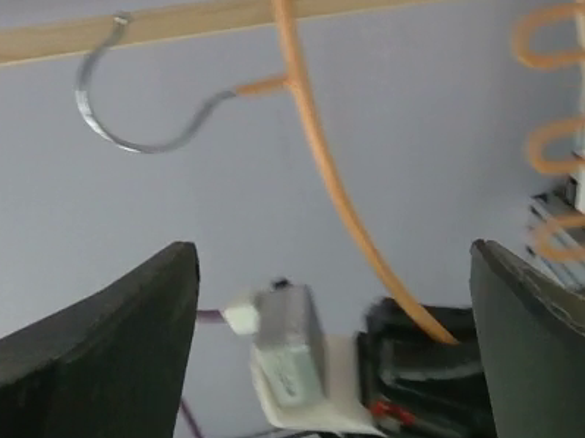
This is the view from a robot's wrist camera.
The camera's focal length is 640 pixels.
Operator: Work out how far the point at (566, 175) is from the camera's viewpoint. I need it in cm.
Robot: 69.2 centimeters
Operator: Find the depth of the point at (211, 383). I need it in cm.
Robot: 78.3 centimeters
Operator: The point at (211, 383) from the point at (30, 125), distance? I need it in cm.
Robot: 37.8 centimeters
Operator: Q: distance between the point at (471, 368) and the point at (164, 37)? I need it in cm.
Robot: 32.9 centimeters
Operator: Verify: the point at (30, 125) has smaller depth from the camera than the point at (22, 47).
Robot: no
